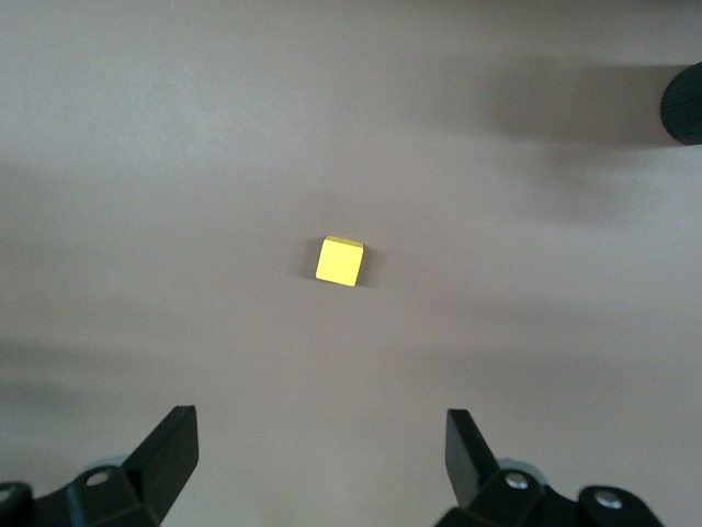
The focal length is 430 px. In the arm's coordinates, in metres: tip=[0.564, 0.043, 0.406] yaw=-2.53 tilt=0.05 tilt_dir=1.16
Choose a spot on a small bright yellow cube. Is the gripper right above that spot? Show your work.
Small bright yellow cube: pixel (340, 258)
Going straight down, the gripper lands at: (354, 272)
Error right in the image ≈ -0.016 m
Error up in the image ≈ 0.017 m
Image right, in the arm's axes = (cos(yaw), sin(yaw)) = (cos(-2.53), sin(-2.53)) = (-0.819, -0.574)
Image up, in the arm's axes = (-sin(yaw), cos(yaw)) = (0.574, -0.819)
Move = error right × image right + error up × image up = -0.016 × (-0.819, -0.574) + 0.017 × (0.574, -0.819) = (0.023, -0.005) m
Goal = tip + move = (0.564, 0.043) + (0.023, -0.005) = (0.587, 0.038) m
Length of the move = √(0.023² + (-0.005)²) = 0.024 m
Lined up (within 0.02 m)? 0.024 ≥ 0.02, so no
